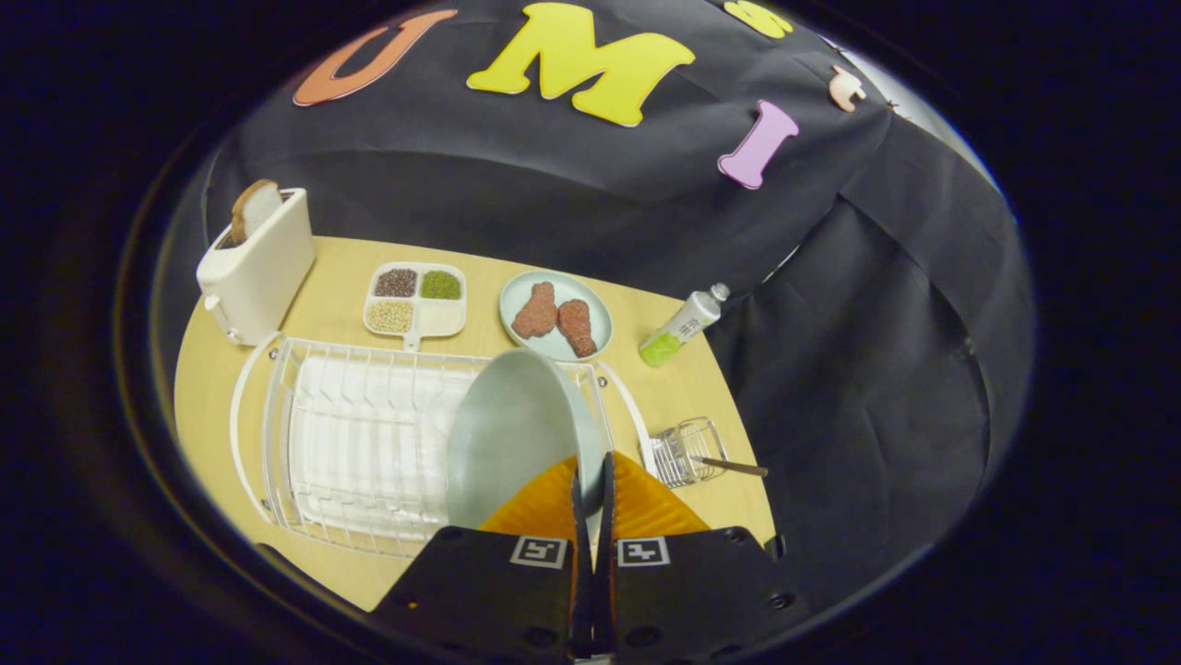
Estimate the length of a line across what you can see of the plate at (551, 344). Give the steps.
Real size ≈ 21.3 cm
Edges: (502, 291), (610, 338)
Size in pixels = sqrt((610 - 502)^2 + (338 - 291)^2) = 118 px
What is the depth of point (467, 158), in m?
0.412
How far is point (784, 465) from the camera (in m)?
0.779
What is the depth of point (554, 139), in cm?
42.9
